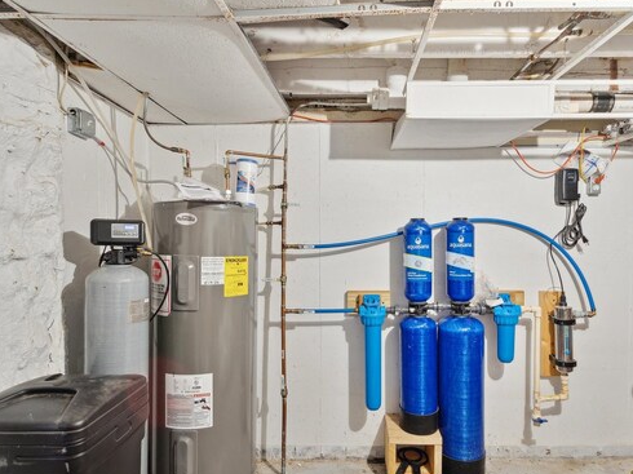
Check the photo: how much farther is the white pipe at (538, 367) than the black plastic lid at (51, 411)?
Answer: Around 0.88 meters.
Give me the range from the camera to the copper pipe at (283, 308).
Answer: Around 1.86 meters.
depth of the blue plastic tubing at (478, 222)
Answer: Around 1.96 meters.
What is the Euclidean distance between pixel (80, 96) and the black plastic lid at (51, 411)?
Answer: Around 1.10 meters.
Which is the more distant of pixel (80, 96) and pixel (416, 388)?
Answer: Pixel (416, 388).
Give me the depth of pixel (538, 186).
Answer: Around 1.95 meters.
